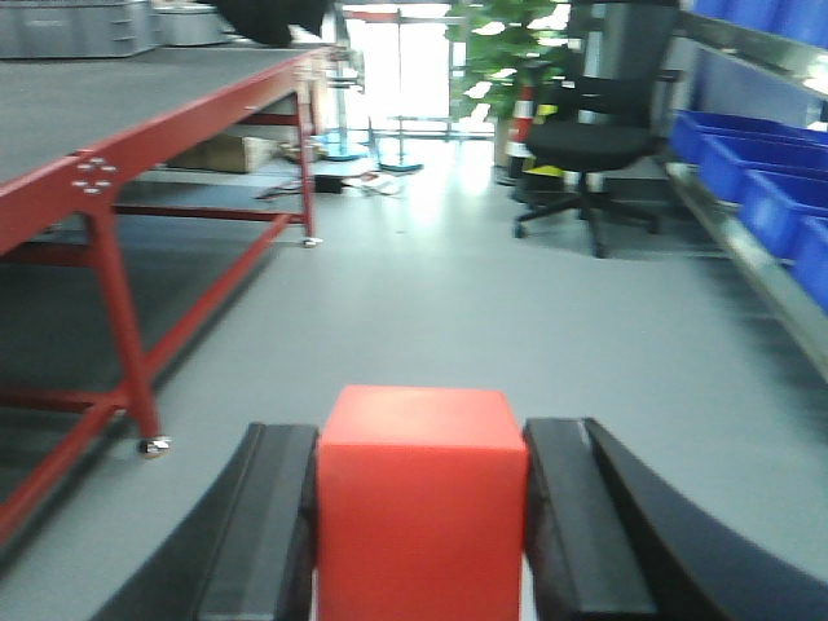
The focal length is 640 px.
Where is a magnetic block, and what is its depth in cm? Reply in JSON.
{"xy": [421, 475], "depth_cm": 9.5}
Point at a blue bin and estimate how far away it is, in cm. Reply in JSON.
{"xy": [774, 207], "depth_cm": 178.4}
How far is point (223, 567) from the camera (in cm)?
7.9
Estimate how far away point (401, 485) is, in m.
0.096
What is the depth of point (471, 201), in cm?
341.3
